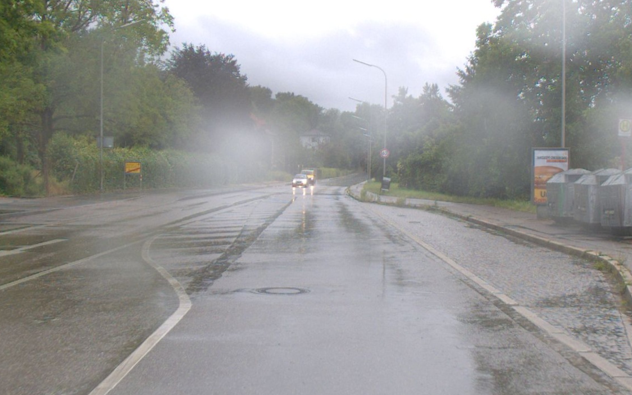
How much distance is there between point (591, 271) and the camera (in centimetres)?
1529

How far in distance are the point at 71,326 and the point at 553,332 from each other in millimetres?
4805

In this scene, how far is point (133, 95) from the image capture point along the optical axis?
64.6 meters

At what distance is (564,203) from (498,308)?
16.7 meters

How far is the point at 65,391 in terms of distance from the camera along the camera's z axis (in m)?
6.57

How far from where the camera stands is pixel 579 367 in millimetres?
7520

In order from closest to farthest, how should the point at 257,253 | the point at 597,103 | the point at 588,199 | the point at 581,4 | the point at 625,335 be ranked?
the point at 625,335, the point at 257,253, the point at 588,199, the point at 597,103, the point at 581,4

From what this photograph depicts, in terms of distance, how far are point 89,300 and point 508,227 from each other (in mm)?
17893

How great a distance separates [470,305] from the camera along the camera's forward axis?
11.0 metres

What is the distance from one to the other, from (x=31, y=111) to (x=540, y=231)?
54890 mm

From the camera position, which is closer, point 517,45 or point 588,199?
point 588,199

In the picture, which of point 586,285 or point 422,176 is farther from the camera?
point 422,176

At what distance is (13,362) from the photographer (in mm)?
7277

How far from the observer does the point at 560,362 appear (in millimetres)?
7584

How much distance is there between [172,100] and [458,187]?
23.5 meters

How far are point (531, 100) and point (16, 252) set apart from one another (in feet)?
104

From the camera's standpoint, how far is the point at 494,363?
772 centimetres

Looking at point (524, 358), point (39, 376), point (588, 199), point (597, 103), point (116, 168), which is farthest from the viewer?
point (116, 168)

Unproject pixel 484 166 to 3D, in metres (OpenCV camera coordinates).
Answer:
(9.29, -1.66, 49.77)

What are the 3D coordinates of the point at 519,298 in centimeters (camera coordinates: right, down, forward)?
(259, 123, 1157)

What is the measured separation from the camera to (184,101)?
77.2 metres

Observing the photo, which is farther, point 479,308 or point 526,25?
point 526,25

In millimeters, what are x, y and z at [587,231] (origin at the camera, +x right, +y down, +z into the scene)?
(7229, 865, 24009)
